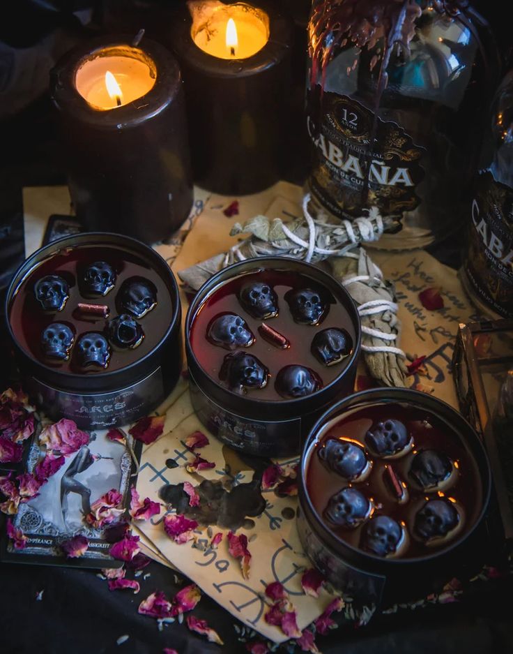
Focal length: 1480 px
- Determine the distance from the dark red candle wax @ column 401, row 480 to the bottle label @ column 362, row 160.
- roughly 16.2 centimetres
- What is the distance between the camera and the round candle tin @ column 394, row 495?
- The depth is 65.1 centimetres.
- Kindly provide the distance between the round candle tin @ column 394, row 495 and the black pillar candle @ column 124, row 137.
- The distance is about 21.2 centimetres.
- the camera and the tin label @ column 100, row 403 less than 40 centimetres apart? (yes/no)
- No
